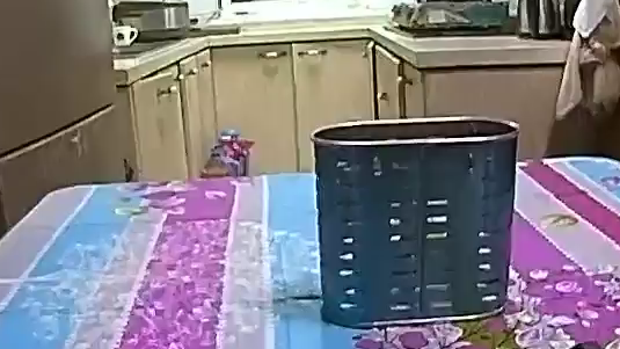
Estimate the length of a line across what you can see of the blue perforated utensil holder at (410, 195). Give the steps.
Actual size ≈ 14.3 cm
Opposite edges: (319, 226), (511, 216)
Size in the image = √((511 - 319)² + (226 - 216)²) = 192 px
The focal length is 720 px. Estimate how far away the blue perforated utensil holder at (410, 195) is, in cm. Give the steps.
Distance from the camera = focal length · actual size / size in the image = 720 · 14.3 / 192 = 53.6 cm
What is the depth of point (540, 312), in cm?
50.8
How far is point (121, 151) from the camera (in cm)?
157.7
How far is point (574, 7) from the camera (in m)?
2.026
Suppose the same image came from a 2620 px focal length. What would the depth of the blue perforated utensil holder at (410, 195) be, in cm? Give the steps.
Distance from the camera = focal length · actual size / size in the image = 2620 · 14.3 / 192 = 195.1 cm
